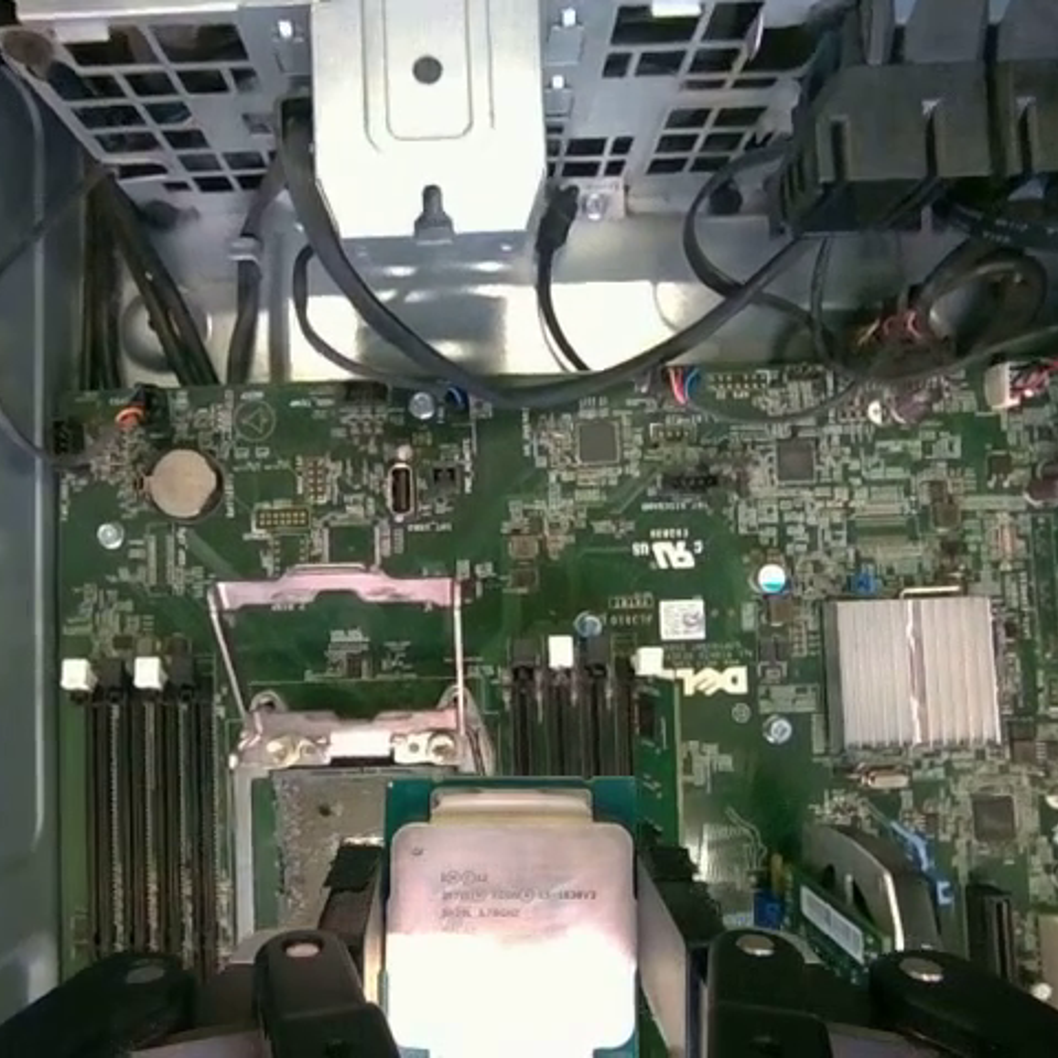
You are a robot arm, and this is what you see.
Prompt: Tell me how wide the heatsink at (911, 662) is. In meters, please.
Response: 0.046 meters

